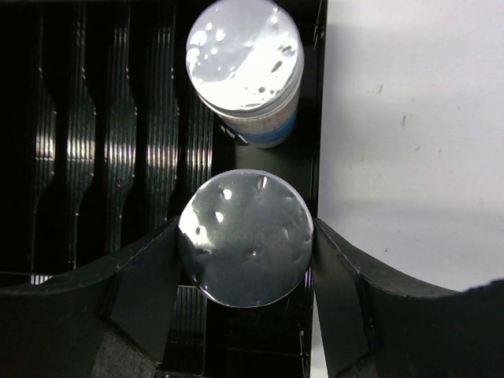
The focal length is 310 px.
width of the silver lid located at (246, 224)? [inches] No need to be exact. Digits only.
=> 2
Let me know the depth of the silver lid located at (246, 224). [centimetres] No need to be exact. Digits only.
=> 12
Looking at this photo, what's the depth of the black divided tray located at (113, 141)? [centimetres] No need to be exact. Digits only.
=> 30
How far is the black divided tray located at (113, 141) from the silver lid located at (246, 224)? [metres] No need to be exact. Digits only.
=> 0.23
